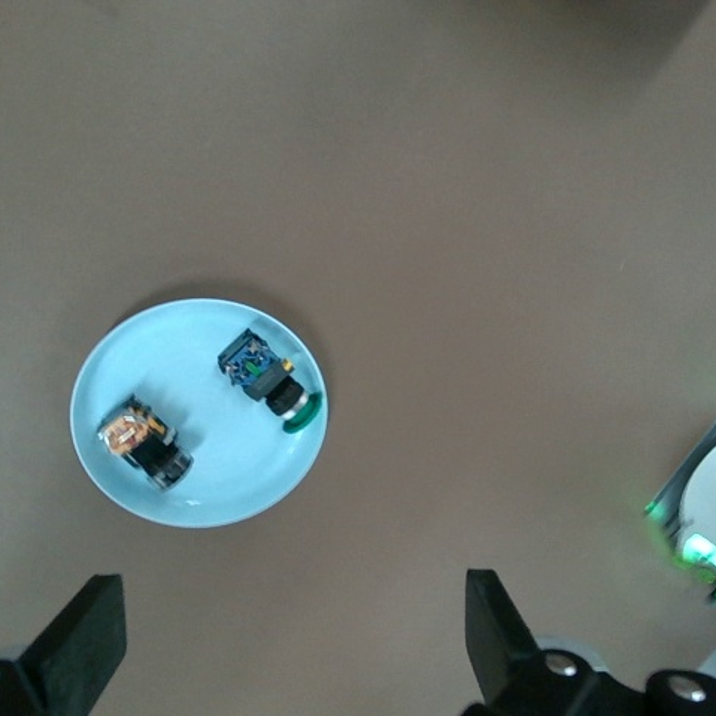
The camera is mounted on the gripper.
You're trying to reach the light blue plate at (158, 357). Move left or right?
Options: left | right
Answer:
left
Along the approach direction, how far is the light blue plate past the fingertips?
Options: 26.0 centimetres | 12.9 centimetres
Answer:
26.0 centimetres
The light blue plate: how far above or below the gripper axis, as the wrist camera sees it?
Options: 4.5 centimetres down | 4.5 centimetres up
Answer:
4.5 centimetres up
